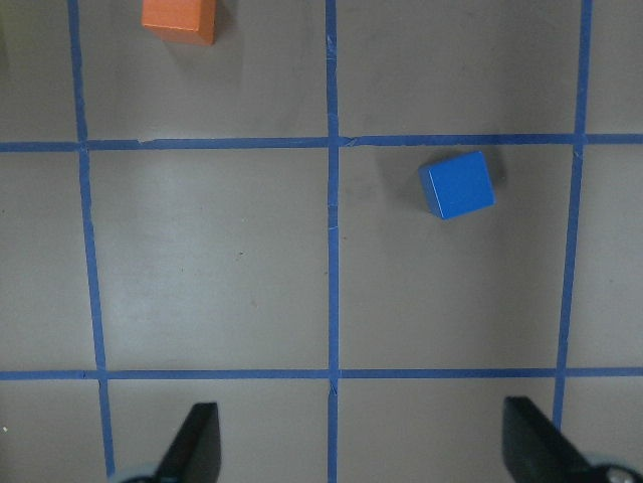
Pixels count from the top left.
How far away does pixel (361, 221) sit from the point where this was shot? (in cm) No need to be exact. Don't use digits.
forty-seven centimetres
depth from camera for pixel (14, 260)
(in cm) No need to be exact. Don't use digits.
forty-eight centimetres
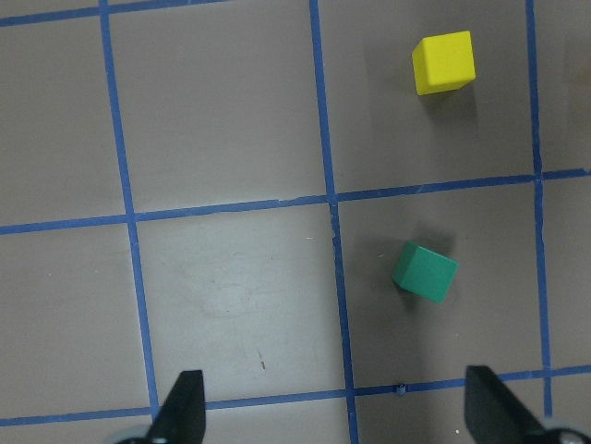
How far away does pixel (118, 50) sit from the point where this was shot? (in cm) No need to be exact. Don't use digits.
forty-nine centimetres
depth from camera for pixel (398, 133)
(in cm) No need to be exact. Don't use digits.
fifty centimetres
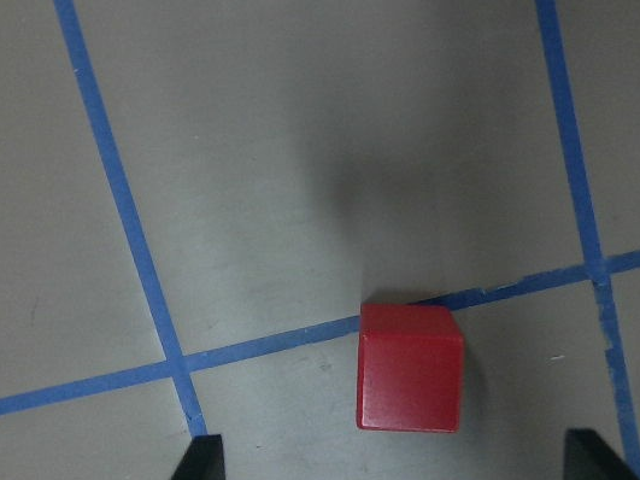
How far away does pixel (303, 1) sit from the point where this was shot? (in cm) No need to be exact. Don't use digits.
twenty-eight centimetres
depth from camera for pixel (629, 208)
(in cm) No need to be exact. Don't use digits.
twenty-nine centimetres
